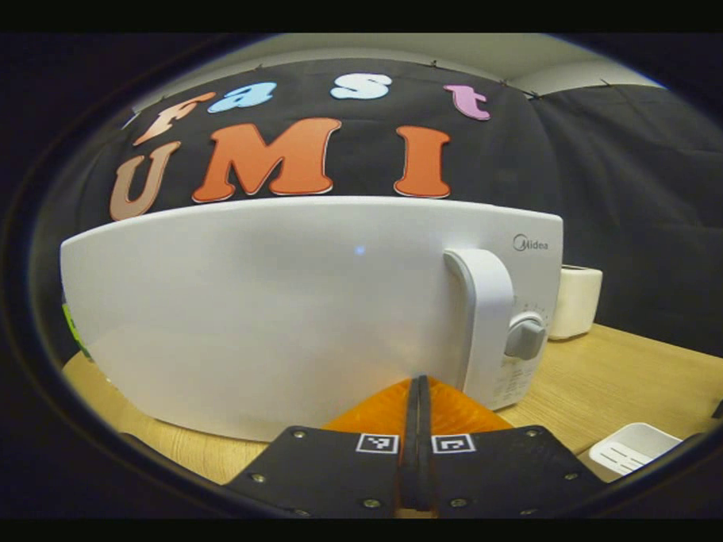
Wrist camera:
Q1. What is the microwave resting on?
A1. A wooden table

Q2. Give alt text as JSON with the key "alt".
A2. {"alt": "Fisheye view of a gripper in front of a closed white microwave, with colorful letters on a black backdrop"}

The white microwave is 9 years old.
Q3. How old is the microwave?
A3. The microwave is 9 years old.

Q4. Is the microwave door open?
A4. No, the microwave door is closed.

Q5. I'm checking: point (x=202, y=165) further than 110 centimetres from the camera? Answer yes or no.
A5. No.

